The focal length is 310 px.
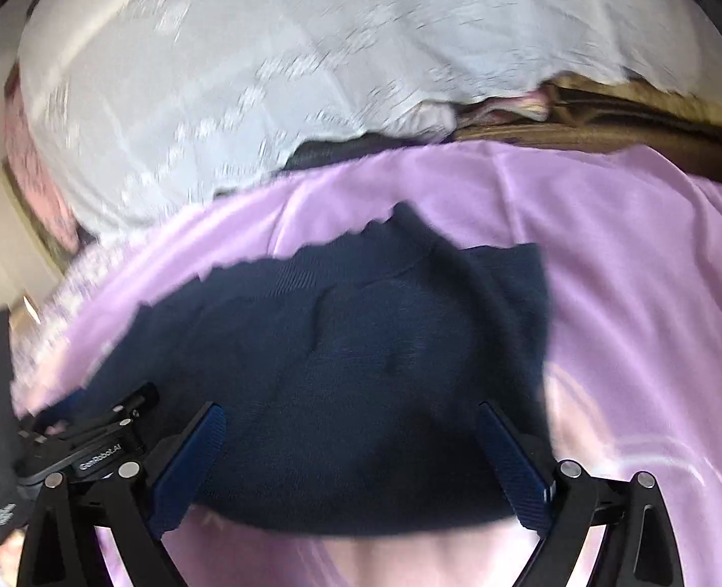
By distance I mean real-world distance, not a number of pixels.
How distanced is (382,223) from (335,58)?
361 mm

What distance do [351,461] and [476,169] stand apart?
0.843 feet

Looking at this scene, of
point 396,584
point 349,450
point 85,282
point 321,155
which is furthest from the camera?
point 85,282

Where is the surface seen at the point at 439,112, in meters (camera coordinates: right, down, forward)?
(0.123, -0.284, 0.418)

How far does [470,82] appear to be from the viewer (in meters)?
0.356

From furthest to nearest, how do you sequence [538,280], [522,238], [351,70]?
[351,70], [522,238], [538,280]

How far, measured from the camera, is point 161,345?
216 mm

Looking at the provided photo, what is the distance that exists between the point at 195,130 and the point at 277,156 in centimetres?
19.1

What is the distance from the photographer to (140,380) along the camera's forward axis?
19.0 centimetres

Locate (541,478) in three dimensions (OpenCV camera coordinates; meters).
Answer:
(0.048, 0.047, 0.061)

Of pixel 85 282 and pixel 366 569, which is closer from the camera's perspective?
pixel 366 569

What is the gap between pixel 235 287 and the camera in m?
0.248

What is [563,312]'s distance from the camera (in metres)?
0.147

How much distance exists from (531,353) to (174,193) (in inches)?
28.90

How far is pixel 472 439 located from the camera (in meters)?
0.113

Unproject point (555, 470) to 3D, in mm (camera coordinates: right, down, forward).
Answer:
(54, 46, 62)

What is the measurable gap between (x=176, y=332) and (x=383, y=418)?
0.187 meters

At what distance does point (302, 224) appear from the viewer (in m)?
0.319

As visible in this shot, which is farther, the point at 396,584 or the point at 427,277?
the point at 427,277

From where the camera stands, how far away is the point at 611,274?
14.7cm

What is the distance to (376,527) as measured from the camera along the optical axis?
0.319 feet

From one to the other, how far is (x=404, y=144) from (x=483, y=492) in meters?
0.507

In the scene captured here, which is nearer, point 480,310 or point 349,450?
point 349,450
